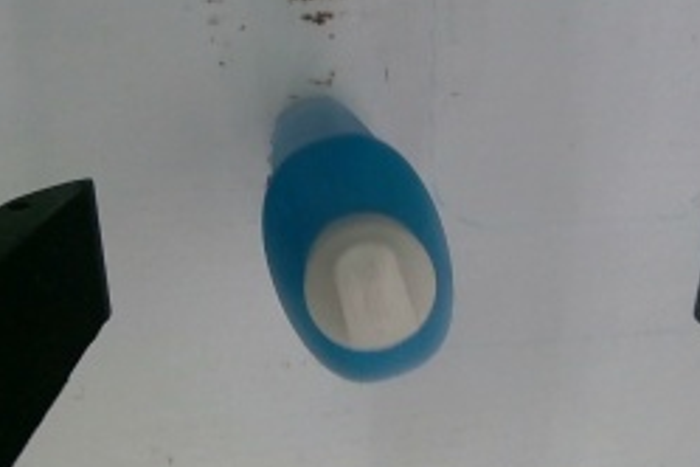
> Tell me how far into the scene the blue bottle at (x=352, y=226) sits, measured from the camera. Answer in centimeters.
I'd say 15.0cm.
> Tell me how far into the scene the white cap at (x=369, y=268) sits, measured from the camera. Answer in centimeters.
I'd say 14.0cm.
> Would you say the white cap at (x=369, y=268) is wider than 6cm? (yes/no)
No.
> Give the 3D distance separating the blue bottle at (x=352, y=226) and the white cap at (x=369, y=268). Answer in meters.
I'd say 0.014m.
